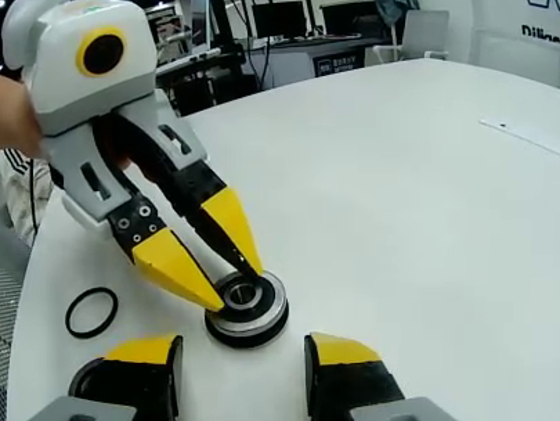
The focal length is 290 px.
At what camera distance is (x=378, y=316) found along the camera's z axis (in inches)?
5.43

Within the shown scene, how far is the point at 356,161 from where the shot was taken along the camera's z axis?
27.8 cm

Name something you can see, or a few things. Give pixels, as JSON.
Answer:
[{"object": "stretchy rubber ring", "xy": [244, 337]}]

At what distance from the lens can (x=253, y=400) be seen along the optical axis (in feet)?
0.357

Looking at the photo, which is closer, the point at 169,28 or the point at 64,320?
the point at 64,320

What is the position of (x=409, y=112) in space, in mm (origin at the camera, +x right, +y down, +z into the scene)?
(194, -138, 383)

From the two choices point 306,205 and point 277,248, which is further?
point 306,205

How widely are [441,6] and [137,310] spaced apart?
8.174ft

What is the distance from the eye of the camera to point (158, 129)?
0.150 m

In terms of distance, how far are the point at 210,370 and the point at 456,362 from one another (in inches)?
4.63

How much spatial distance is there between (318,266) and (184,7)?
5692 mm

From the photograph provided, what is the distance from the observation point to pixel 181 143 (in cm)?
15.4

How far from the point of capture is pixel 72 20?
8.6cm

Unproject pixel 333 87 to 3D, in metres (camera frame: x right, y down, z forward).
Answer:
(0.119, -0.252, 0.569)

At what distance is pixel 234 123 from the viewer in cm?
44.5

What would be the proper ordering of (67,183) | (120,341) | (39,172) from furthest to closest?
(39,172) > (120,341) > (67,183)

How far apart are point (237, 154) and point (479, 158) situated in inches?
10.77

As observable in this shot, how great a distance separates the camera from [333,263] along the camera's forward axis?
174 mm
